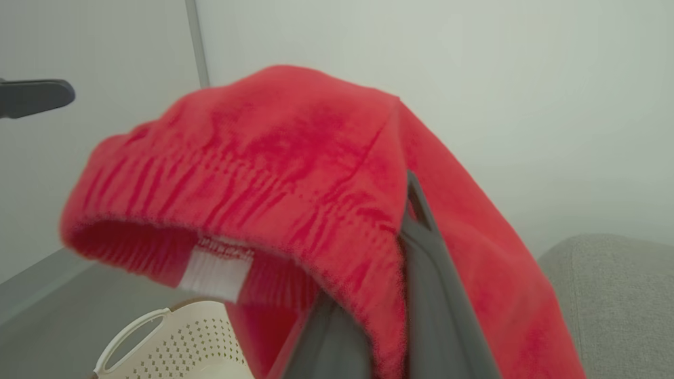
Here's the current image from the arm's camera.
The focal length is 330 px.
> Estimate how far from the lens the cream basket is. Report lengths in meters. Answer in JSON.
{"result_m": 0.595}
